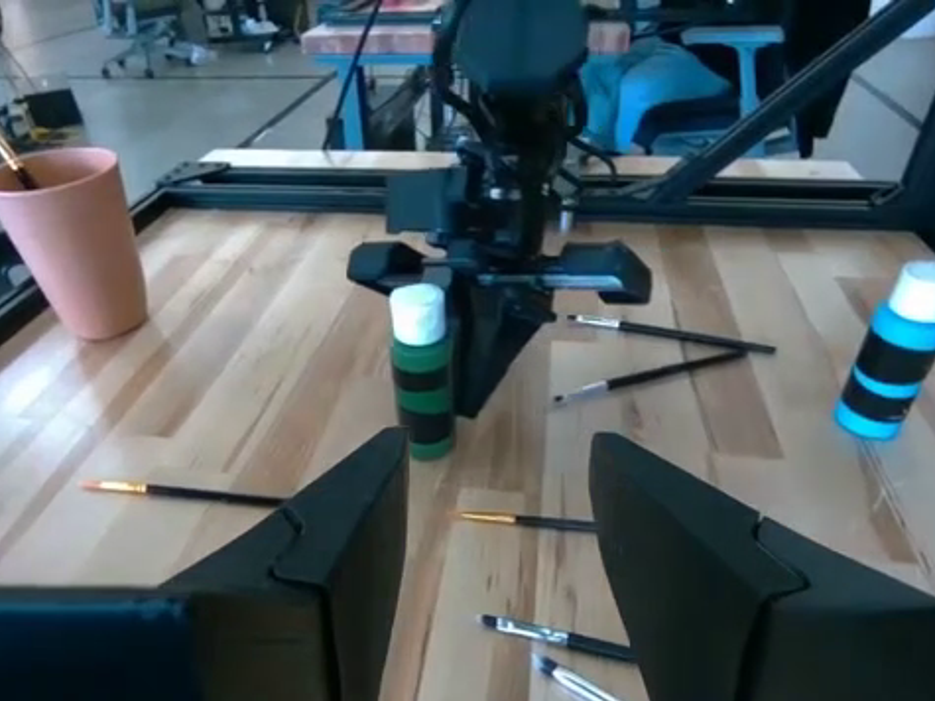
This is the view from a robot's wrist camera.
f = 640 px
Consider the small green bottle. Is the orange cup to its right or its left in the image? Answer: Left
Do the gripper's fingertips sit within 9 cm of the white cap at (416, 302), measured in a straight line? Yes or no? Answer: No
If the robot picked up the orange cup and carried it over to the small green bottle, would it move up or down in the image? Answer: Down
